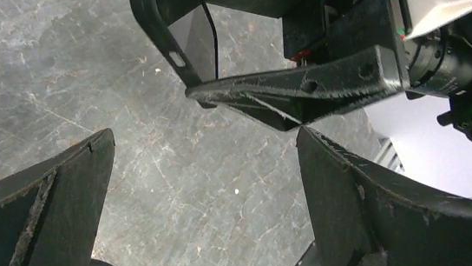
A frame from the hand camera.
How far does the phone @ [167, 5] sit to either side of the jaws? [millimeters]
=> That's 19 mm left.
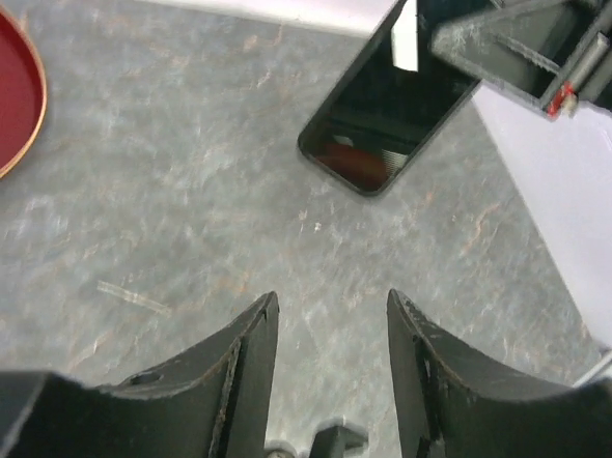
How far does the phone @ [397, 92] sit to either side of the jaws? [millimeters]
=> That's 41 mm right.
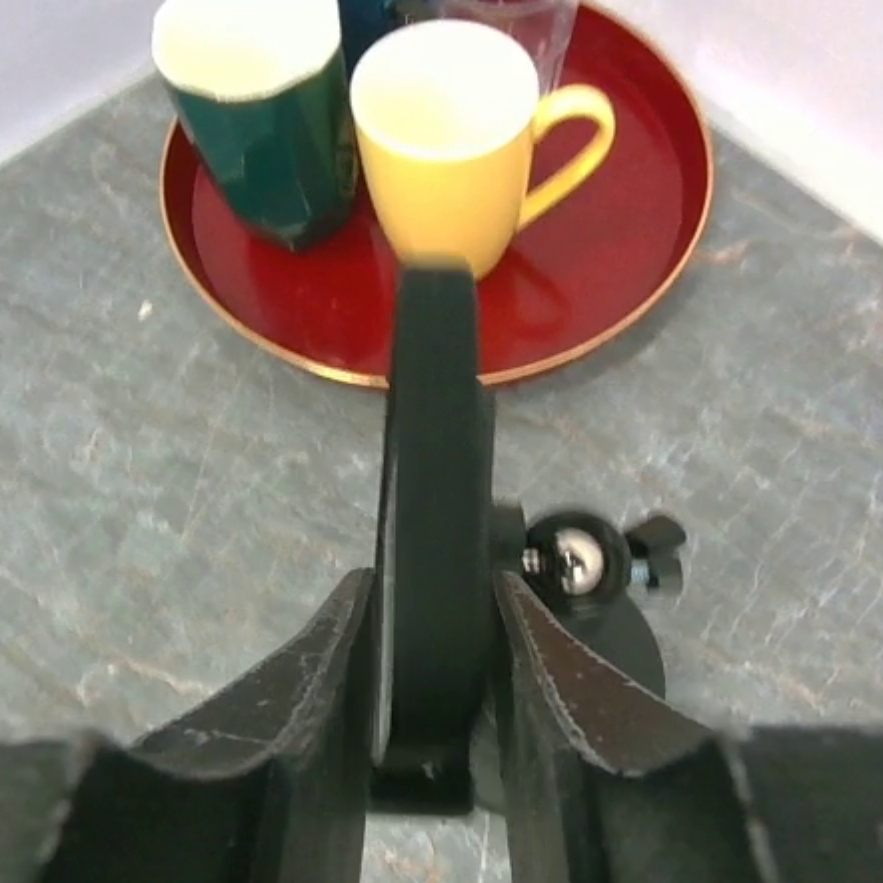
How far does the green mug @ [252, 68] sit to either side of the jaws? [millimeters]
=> That's 79 mm left.
